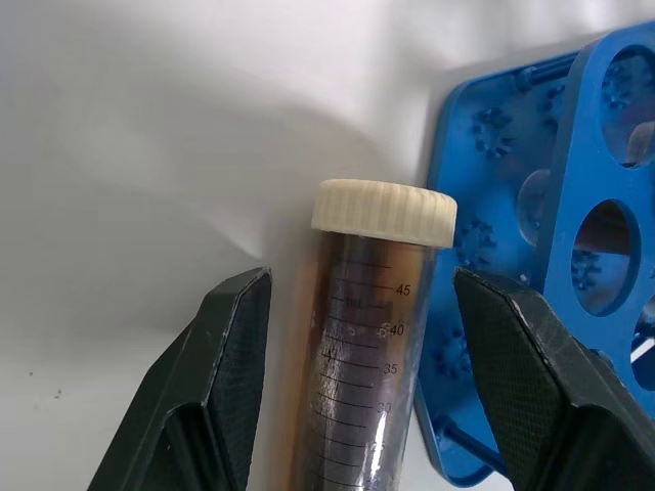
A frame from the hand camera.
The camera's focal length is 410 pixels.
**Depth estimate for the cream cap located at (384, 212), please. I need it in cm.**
9.2 centimetres

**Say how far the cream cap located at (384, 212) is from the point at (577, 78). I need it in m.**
0.060 metres

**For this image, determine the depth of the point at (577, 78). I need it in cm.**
9.9 centimetres

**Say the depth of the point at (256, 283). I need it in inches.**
3.8 inches

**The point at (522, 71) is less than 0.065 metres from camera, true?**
no

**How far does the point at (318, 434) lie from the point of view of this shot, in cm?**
10.1 centimetres

